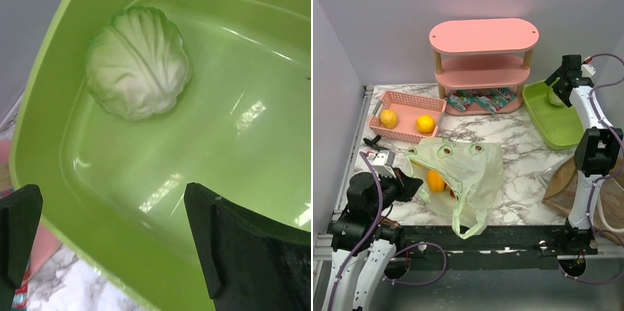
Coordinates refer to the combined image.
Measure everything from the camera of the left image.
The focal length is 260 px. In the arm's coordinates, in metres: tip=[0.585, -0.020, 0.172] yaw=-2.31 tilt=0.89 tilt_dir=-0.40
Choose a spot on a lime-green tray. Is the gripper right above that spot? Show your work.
Lime-green tray: at (109, 220)
Where the gripper would land: (169, 168)
Gap right in the image ≈ -0.068 m
Gap up in the image ≈ -0.062 m
Image right, in the arm's axes = (cos(yaw), sin(yaw)) = (cos(-2.31), sin(-2.31)) = (-0.674, -0.739)
Image up, in the arm's axes = (-sin(yaw), cos(yaw)) = (0.739, -0.674)
Move = gap right * image right + gap up * image up = -0.068 * (-0.674, -0.739) + (-0.062) * (0.739, -0.674) = (0.000, 0.092) m
Target = tip + move = (0.585, -0.020) + (0.000, 0.092) = (0.585, 0.072) m
Length of the move = sqrt(0.000^2 + 0.092^2) = 0.092 m
Lined up (within 0.02 m)? 0.092 >= 0.02, so no
